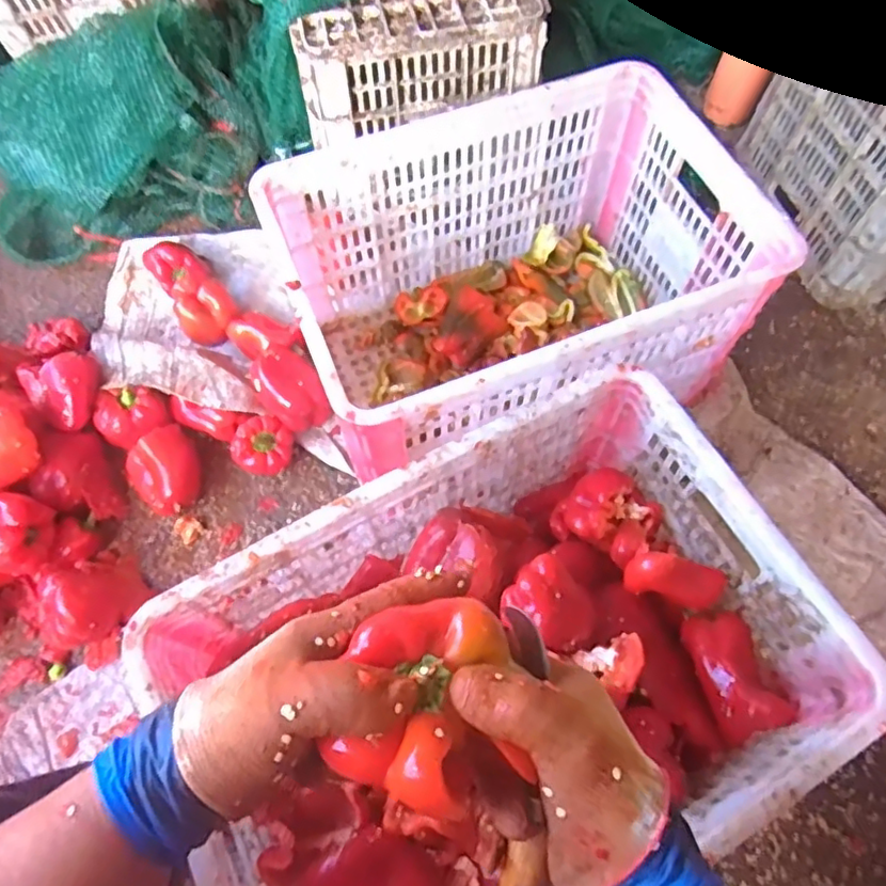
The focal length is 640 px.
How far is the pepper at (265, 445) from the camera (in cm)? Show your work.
Edge pixels: (229, 445), (294, 445)
Real span ~ 8.7 cm
Span in pixels = 294 - 229 = 65 px
Depth = focal length * real span / span in pixels = 640 * 8.7 / 65 = 85.7 cm
